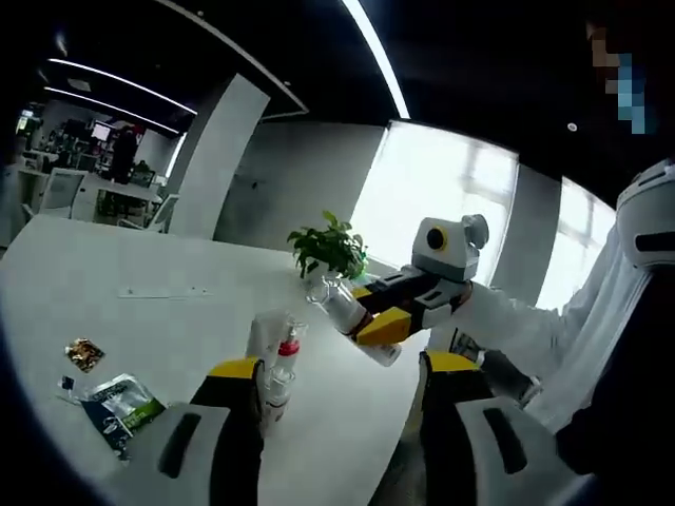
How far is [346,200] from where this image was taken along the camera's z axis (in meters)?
2.761

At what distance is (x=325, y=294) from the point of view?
160mm

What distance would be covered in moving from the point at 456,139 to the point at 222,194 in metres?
3.203

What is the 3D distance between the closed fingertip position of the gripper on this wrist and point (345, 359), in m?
0.438

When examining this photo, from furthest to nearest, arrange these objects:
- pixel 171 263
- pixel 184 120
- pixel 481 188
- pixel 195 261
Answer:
pixel 184 120 > pixel 481 188 > pixel 195 261 > pixel 171 263

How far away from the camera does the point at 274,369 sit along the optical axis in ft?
0.707

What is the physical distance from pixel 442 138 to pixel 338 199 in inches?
62.88

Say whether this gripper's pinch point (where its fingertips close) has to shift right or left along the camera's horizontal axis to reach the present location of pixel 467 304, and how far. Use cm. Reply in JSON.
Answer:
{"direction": "right", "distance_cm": 16.1}

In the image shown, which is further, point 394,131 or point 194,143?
point 394,131

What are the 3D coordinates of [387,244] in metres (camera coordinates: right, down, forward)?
(0.537, -0.095, 2.557)

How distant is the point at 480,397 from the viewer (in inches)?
2.16

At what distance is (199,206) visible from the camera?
8.180ft

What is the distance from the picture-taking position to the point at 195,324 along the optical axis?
38.6 centimetres

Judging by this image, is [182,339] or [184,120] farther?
[184,120]

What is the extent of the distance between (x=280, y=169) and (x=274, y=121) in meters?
1.190

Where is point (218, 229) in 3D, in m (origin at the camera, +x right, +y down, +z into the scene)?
(-2.291, -0.429, 3.708)

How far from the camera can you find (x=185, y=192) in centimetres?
223.2

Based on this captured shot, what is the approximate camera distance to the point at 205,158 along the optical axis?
7.504 feet

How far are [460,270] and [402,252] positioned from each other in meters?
2.332

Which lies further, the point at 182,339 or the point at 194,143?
the point at 194,143

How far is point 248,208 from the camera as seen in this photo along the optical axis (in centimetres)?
343.9

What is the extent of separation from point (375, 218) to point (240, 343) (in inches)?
94.34

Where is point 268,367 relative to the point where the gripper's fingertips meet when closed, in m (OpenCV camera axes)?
(-0.081, 0.081, 0.096)

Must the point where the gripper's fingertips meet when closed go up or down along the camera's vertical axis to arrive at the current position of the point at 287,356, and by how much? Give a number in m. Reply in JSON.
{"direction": "down", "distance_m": 0.082}

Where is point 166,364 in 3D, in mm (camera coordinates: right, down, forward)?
(-282, 180, 240)

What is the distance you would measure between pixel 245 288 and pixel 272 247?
2.547m

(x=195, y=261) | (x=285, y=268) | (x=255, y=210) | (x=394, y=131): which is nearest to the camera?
(x=195, y=261)
